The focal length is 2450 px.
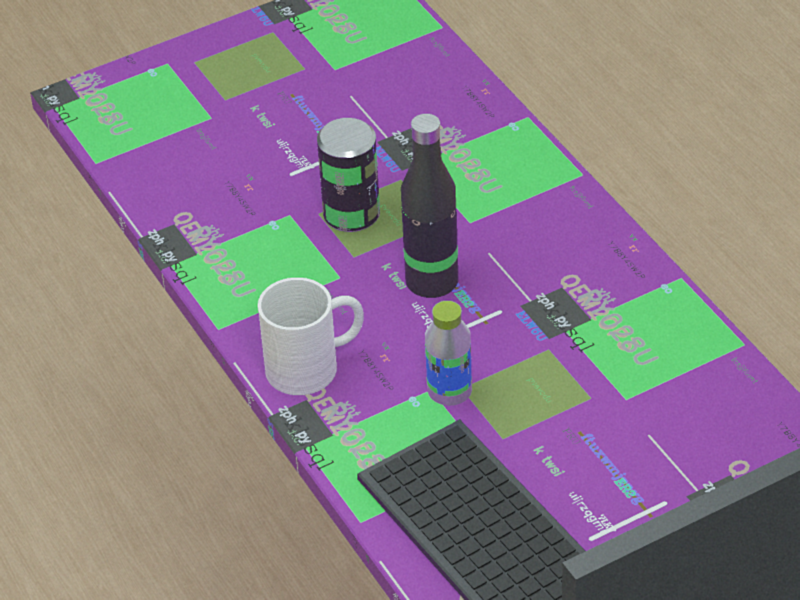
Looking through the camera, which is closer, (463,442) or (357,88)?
(463,442)

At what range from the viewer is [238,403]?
3616 mm

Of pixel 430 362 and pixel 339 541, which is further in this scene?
pixel 339 541

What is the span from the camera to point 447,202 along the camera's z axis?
103.92 inches

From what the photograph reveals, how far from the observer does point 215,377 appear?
3.655 metres

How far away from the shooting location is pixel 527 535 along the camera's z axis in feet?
8.083

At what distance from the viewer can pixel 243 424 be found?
3.586 metres

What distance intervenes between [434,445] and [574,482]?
15.1cm

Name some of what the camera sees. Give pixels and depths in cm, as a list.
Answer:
- can [348, 174]: 274.3 cm
- mug [302, 334]: 257.0 cm

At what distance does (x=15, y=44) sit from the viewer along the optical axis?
423.1 cm

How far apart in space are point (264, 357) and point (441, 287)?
0.737 ft

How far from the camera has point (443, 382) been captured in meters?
2.590

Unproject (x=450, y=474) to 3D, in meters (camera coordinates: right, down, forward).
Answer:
(0.052, 0.179, 2.525)

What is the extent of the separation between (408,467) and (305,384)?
0.162 metres

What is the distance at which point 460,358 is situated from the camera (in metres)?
2.569

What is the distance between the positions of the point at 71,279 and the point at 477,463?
55.96 inches

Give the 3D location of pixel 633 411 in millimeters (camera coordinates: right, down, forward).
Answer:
(247, 118, 2599)

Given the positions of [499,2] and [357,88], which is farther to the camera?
[499,2]
